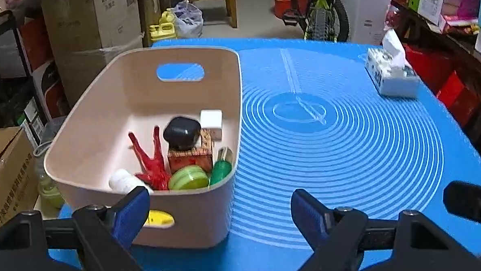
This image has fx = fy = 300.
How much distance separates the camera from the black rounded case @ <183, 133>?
39 centimeters.
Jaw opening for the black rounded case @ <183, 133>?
Best guess: 5 centimeters.
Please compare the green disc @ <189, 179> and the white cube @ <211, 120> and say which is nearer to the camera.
The green disc is in front.
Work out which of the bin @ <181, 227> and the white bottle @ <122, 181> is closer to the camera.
The bin is in front.
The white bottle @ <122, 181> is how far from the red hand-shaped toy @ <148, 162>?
6 centimeters or so.
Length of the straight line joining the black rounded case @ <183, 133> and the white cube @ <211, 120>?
9 centimeters
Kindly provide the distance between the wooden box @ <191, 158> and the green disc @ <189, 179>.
~5 centimeters
